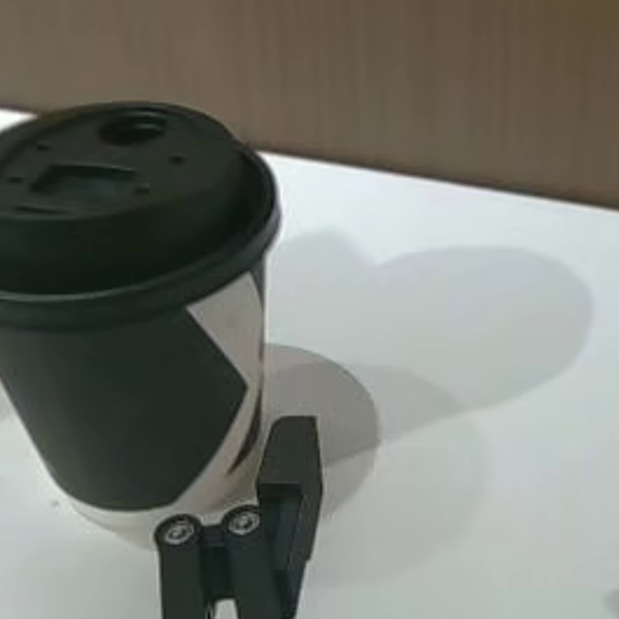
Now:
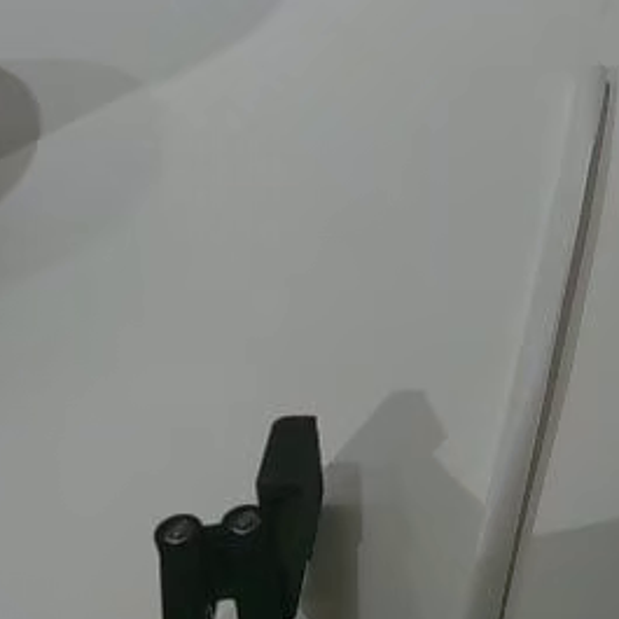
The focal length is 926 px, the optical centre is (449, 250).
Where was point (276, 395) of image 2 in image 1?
out of view
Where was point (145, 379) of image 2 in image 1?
out of view
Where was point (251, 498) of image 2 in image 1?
out of view
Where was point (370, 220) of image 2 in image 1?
out of view
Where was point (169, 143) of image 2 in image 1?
[488, 469]
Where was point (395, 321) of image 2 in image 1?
out of view
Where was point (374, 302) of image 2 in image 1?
out of view
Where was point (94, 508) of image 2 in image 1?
out of view
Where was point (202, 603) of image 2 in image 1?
on the gripper
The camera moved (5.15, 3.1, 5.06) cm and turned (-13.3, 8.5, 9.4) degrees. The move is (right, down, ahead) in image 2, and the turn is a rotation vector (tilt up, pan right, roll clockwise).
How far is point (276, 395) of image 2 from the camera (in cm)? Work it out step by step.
Match in image 1: out of view, so can't triangulate
Estimated depth ≈ 20.2 cm
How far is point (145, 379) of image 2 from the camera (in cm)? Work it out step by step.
Match in image 1: out of view, so can't triangulate
Estimated depth ≈ 20.6 cm
